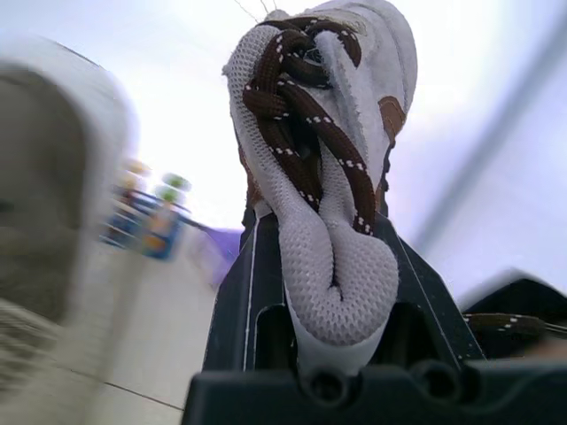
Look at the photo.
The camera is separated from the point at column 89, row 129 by 191 millimetres.
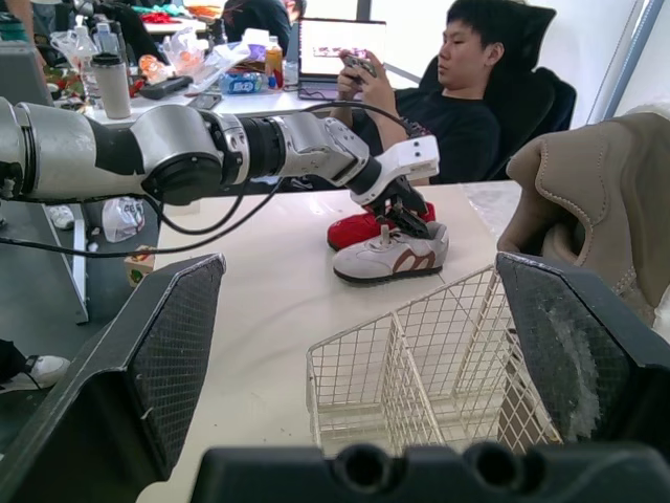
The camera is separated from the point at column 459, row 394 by 409 millimetres.
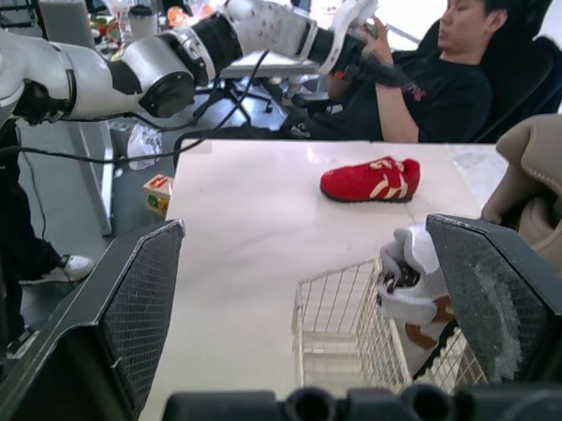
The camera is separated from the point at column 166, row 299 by 87 millimetres.
